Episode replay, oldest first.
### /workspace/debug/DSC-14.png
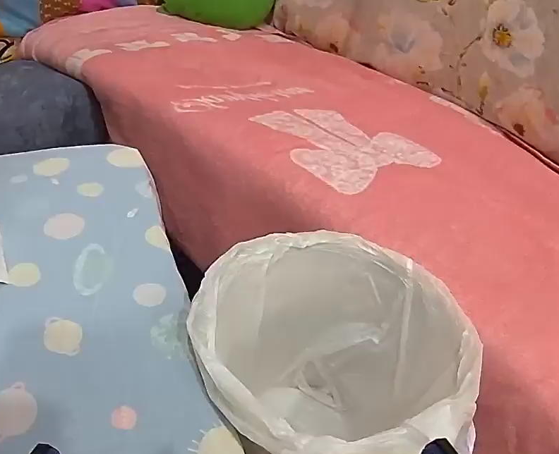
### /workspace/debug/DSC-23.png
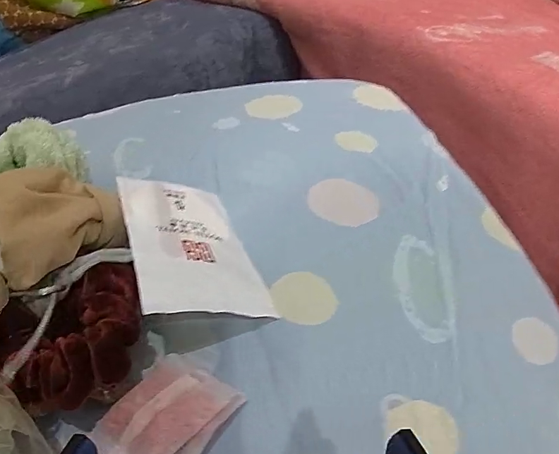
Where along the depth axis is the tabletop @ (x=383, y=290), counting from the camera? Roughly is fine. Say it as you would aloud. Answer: twenty-two centimetres
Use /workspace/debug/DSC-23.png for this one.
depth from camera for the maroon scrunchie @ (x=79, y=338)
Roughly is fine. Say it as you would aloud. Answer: sixteen centimetres
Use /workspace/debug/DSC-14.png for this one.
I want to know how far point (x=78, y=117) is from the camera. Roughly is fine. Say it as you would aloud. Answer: eighty-three centimetres
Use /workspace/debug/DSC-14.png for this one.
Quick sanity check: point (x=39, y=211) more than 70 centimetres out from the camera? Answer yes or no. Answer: no
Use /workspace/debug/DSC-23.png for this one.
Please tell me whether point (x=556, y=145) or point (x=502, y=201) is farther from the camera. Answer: point (x=502, y=201)
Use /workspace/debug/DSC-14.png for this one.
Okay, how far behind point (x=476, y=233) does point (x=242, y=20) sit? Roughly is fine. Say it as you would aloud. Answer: seventy-two centimetres
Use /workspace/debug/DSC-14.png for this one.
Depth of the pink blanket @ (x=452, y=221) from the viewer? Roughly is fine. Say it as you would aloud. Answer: fifty-four centimetres
